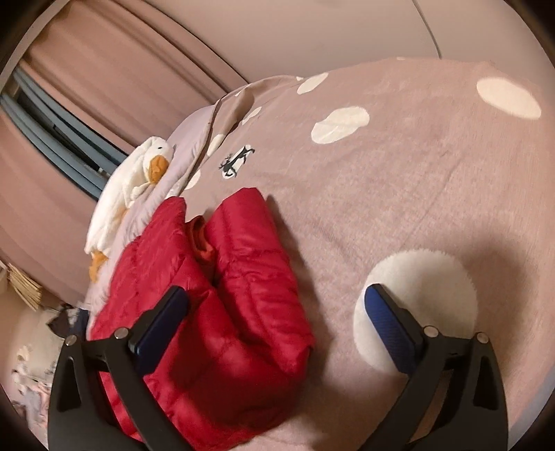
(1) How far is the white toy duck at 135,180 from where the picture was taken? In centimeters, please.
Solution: 62.6
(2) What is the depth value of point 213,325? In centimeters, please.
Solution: 9.5
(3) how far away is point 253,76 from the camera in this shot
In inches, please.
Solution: 42.9
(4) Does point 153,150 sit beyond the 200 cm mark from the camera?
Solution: No.
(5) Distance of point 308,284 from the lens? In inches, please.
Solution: 5.0
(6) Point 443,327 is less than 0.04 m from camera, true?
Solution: No.
